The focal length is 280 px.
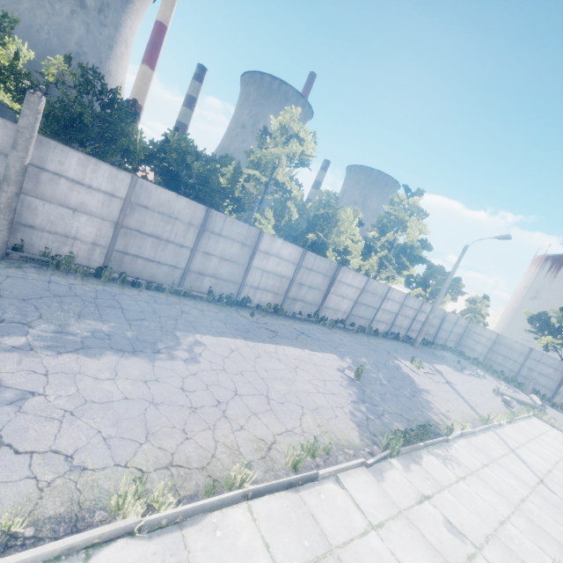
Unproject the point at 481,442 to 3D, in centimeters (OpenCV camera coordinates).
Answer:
(706, 567, 994)

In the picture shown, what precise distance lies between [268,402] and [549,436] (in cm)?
1634

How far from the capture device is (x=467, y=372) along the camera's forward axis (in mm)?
21625

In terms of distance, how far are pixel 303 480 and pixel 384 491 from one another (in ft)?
6.23

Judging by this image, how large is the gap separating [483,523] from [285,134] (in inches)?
647

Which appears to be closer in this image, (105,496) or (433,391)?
(105,496)

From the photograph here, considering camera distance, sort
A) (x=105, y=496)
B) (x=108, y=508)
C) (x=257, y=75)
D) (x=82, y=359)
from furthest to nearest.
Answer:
1. (x=257, y=75)
2. (x=82, y=359)
3. (x=105, y=496)
4. (x=108, y=508)

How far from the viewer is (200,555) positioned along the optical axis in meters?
3.28

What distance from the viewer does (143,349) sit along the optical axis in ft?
22.3

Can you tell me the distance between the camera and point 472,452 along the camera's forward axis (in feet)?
29.0

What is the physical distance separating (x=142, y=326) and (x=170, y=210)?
16.9 feet

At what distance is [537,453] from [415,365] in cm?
607

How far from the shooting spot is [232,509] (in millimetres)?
3955

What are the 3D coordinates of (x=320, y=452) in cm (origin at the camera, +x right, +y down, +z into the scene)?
(82, 357, 588)

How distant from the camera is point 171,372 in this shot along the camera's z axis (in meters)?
6.38

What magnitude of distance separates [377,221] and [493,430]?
1603 cm

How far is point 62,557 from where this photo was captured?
2795 millimetres

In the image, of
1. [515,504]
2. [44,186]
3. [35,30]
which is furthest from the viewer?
[35,30]

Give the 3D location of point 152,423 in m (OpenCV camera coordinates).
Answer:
(-2.20, 2.42, 4.80)

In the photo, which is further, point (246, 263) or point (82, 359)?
point (246, 263)

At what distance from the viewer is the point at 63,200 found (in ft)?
30.1

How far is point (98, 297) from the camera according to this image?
838cm
